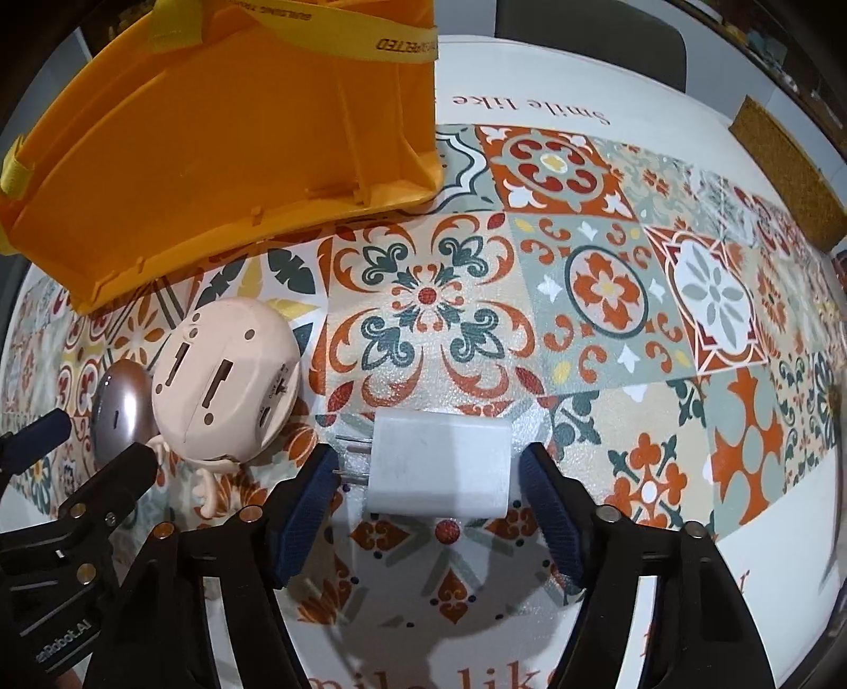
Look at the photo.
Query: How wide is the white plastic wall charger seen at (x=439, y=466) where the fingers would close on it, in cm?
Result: 4.6 centimetres
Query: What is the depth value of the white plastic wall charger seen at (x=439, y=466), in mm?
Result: 101 millimetres
